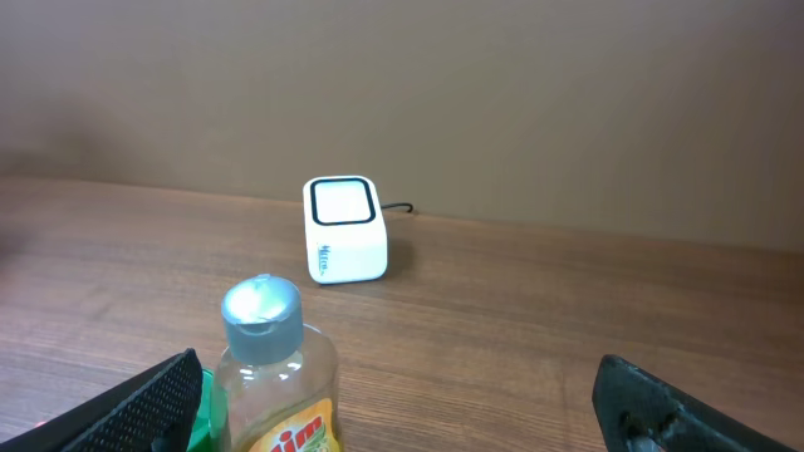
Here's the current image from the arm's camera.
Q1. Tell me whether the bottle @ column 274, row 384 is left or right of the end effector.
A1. left

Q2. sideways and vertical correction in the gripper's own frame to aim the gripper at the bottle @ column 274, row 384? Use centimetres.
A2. 5.2 centimetres to the left, 6.0 centimetres down

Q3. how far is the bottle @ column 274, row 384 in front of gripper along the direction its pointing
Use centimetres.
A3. 5.4 centimetres

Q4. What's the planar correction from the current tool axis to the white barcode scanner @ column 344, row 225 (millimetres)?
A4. 63 millimetres to the left, 122 millimetres down

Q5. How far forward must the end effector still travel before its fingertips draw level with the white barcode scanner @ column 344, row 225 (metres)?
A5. 0.350 metres

